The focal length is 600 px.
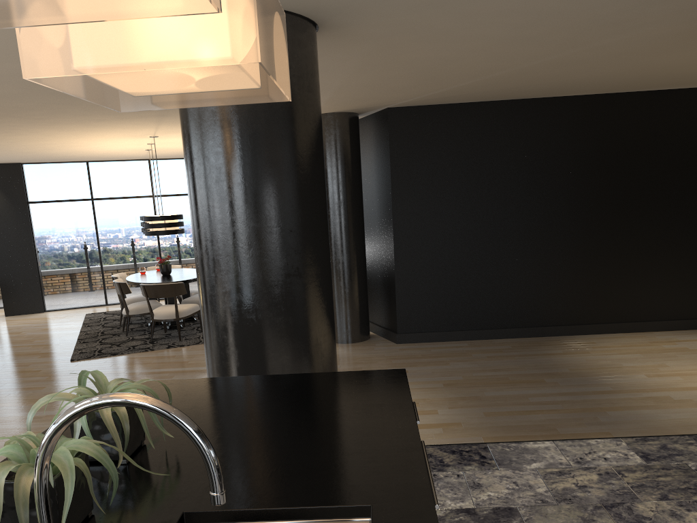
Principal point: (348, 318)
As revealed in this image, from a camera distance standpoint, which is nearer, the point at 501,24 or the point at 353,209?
the point at 501,24

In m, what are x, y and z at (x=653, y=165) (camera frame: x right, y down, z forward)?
(3.44, -1.74, 6.78)

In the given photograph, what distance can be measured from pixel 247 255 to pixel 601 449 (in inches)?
91.4

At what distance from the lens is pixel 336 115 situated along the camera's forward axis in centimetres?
691

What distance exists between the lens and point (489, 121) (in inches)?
266

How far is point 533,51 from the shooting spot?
4455mm

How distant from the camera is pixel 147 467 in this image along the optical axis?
159cm

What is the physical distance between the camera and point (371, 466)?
1.52m

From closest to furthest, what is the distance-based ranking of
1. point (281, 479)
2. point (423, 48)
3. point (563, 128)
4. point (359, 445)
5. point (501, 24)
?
point (281, 479) → point (359, 445) → point (501, 24) → point (423, 48) → point (563, 128)

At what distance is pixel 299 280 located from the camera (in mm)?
3445

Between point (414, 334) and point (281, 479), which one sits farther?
point (414, 334)

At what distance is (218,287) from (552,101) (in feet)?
16.6

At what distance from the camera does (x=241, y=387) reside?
224 centimetres

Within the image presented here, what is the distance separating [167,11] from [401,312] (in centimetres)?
631

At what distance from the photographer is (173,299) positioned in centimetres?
881

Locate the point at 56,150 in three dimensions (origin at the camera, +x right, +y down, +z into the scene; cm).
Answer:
(-447, -257, 919)

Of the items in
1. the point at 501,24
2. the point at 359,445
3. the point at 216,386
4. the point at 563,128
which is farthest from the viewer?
the point at 563,128

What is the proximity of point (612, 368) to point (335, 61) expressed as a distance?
3.81 m

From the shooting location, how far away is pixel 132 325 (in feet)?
30.9

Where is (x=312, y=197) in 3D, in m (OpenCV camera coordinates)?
(-0.21, -0.70, 3.47)

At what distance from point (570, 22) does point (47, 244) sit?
10.3m

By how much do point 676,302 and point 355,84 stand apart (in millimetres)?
4595

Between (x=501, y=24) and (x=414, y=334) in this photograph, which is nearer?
(x=501, y=24)
